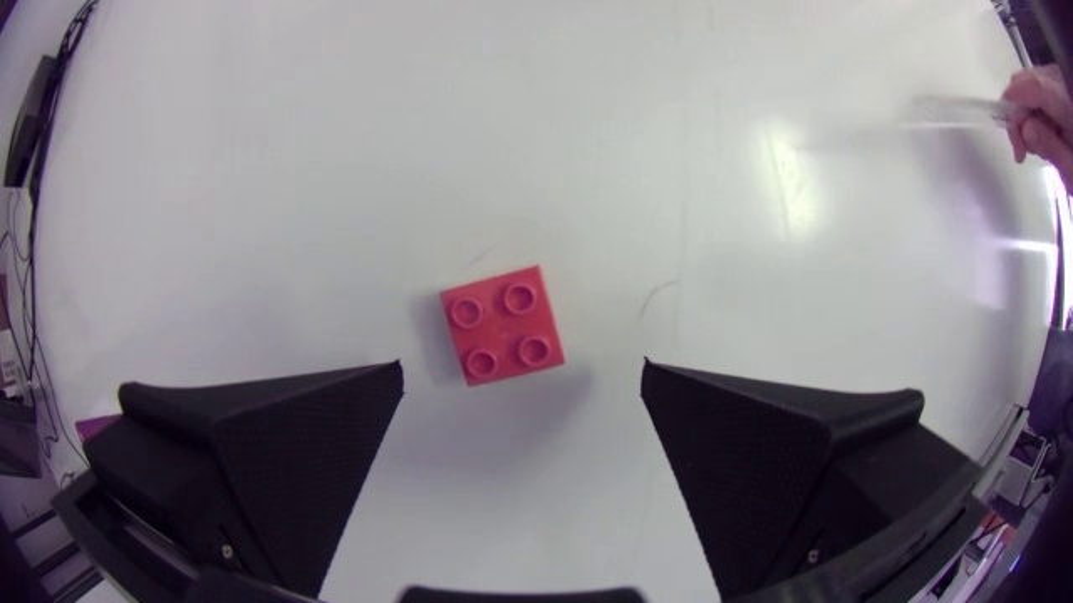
(1) Does a 0.7 in opening suffice to grasp the red brick across its width?
Solution: No.
(2) Range to the red brick? Answer in inches. Number only.
Solution: 4.6
